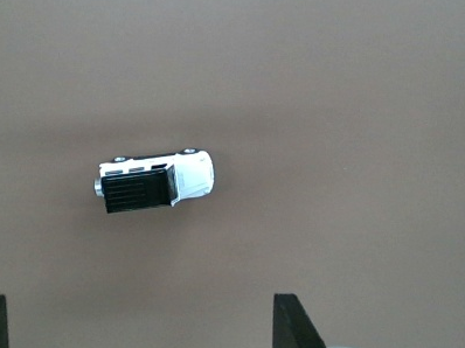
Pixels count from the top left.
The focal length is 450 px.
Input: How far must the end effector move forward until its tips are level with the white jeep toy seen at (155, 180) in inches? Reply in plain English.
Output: Approximately 12.6 inches.
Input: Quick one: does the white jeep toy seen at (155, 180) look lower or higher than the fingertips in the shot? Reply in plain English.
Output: In the shot, the white jeep toy seen at (155, 180) appears higher than the fingertips.
